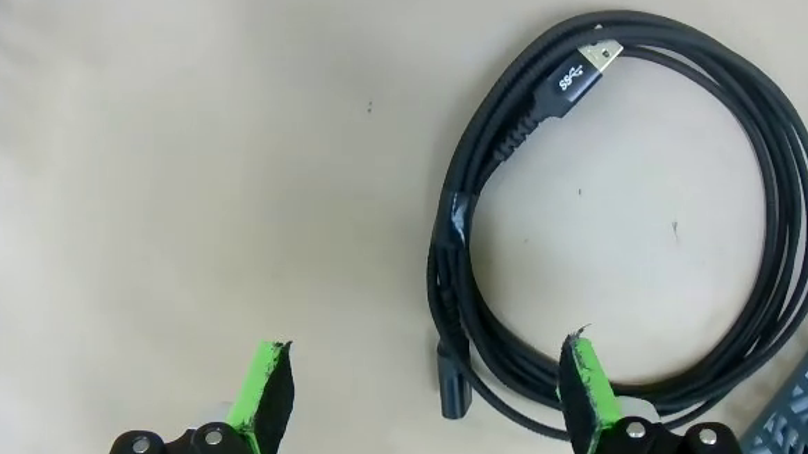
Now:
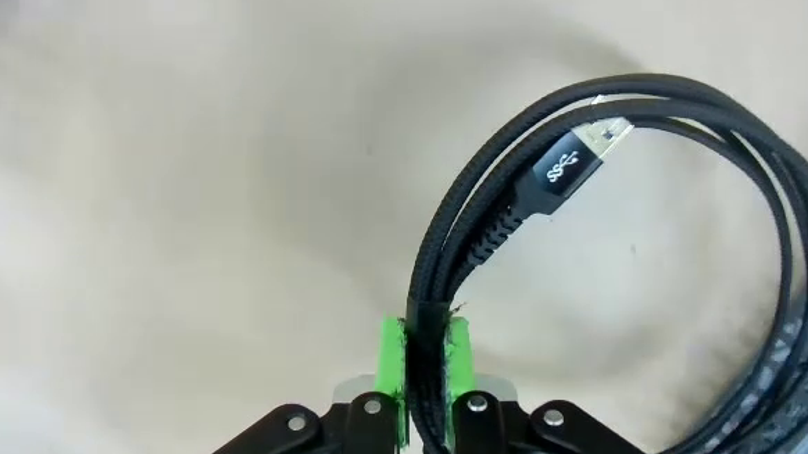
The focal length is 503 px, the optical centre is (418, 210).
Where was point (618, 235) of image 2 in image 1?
[657, 211]
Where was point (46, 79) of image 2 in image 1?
[35, 48]
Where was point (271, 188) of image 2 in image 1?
[262, 156]
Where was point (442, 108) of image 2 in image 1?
[452, 62]
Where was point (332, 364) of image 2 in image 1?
[331, 362]
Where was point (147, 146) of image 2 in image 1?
[132, 113]
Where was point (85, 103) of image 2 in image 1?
[71, 70]
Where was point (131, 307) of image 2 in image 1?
[114, 294]
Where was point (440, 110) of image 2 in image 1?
[451, 64]
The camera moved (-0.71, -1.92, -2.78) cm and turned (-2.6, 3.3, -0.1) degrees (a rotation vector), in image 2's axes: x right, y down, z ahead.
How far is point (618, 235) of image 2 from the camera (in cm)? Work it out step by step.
Same point in image 1: (657, 211)
Lens distortion: too large to triangulate
Estimated depth: about 21.5 cm
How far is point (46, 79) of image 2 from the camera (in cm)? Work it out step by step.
Same point in image 1: (35, 48)
Lens distortion: too large to triangulate
Estimated depth: about 18.7 cm
